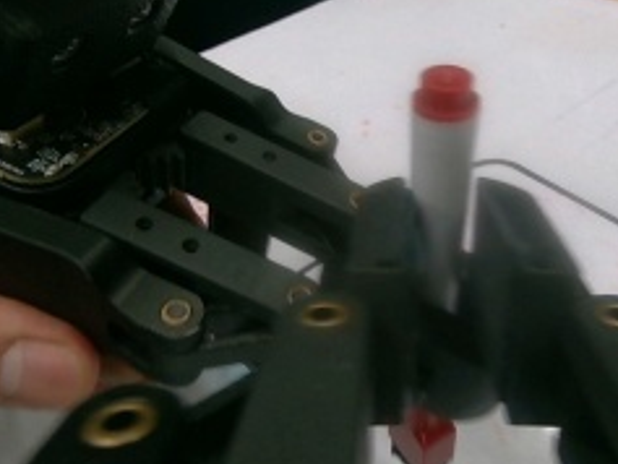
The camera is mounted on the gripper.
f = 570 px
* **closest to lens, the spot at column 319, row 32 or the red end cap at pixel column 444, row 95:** red end cap at pixel column 444, row 95
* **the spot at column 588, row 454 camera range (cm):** 6.3
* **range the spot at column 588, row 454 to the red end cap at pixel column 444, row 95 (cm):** 5.2
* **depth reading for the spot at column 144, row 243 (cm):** 11.5
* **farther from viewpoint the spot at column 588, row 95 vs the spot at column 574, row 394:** spot at column 588, row 95
